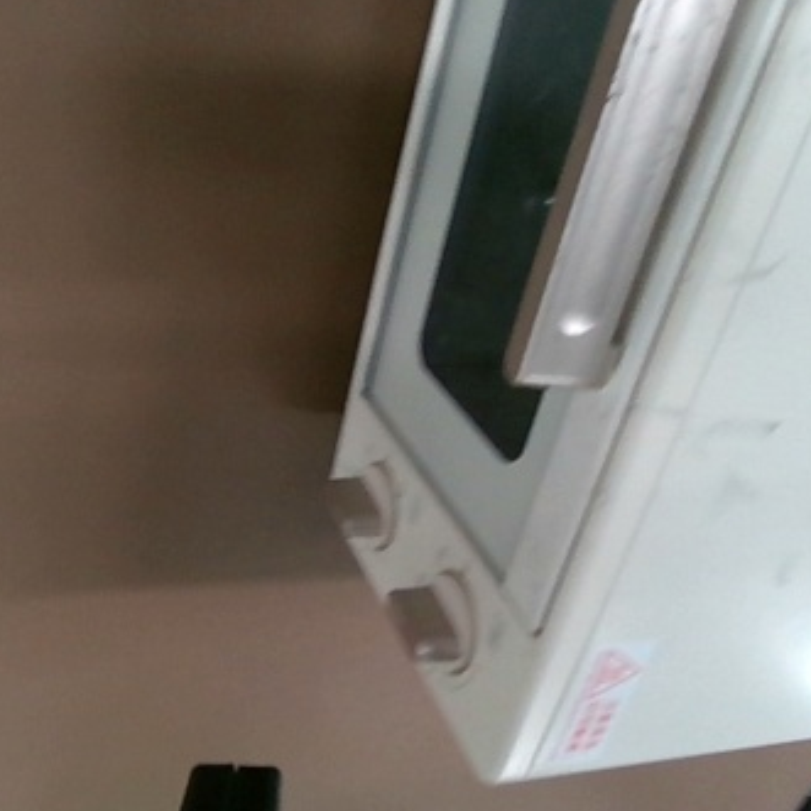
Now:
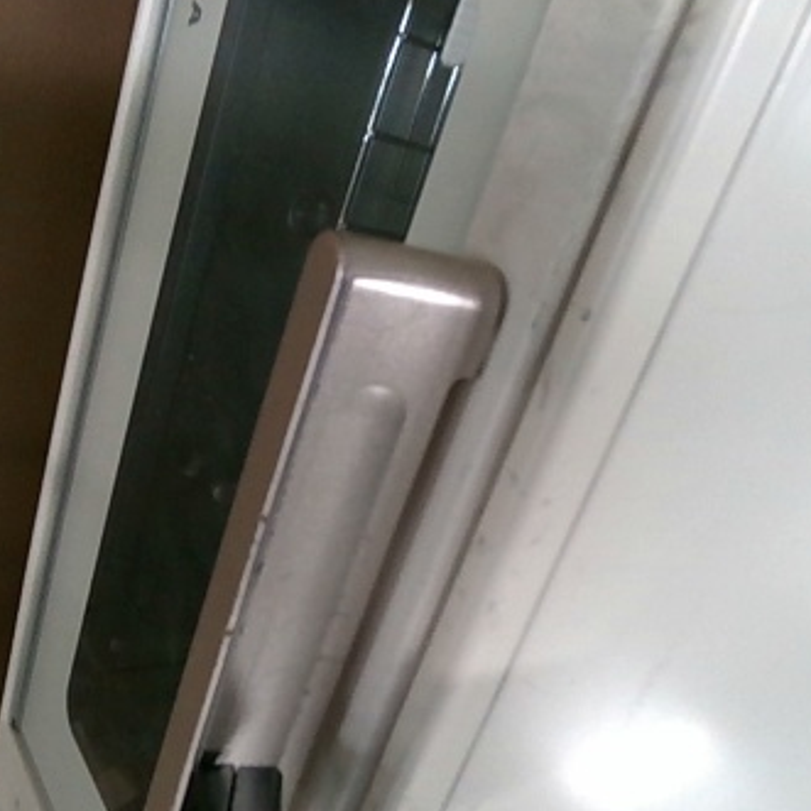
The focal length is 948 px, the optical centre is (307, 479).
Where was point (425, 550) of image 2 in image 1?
[755, 18]
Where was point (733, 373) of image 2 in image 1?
out of view
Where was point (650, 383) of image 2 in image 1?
out of view
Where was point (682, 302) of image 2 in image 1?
out of view
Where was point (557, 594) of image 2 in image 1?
out of view
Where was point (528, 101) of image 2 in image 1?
out of view
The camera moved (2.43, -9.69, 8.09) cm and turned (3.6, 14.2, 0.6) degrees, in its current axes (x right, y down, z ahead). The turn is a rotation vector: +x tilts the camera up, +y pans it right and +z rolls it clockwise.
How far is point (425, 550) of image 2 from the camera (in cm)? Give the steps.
Same point in image 1: (755, 18)
Lens distortion: small
Corrected for the turn = (755, 18) rotated by (-3.6, -14.2, -0.6) degrees = (481, 119)
Parallax in y = 119 − 550 = -431 px
Pixels from centre = 119 − 479 = -360 px
Depth = (focal length × move down − pixels from centre × move ahead) / parallax = (948 × (-9.69) − (-360) × 8.09) / (-431) = (-9186.12 − (-2912.4)) / (-431) = -6273.72 / (-431) = 14.6 cm
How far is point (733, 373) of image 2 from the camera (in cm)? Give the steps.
Same point in image 1: out of view, so can't triangulate
Estimated depth ≈ 14.1 cm
